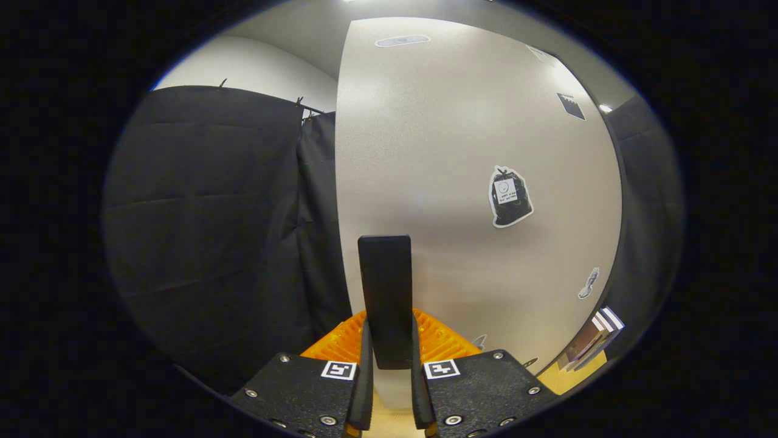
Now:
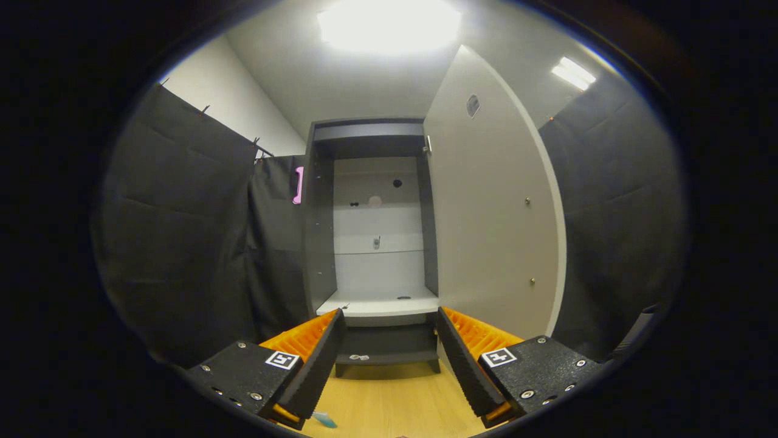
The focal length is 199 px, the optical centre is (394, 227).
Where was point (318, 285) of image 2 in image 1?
hidden
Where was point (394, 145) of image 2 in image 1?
hidden
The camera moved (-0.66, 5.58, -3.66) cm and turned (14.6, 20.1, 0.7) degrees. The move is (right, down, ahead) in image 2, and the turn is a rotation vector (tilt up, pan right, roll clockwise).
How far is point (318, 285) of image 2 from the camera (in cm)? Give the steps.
Match in image 1: hidden, so can't triangulate
Estimated depth: about 48.9 cm
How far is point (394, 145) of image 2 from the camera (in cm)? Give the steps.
Match in image 1: hidden, so can't triangulate
Estimated depth: about 62.9 cm
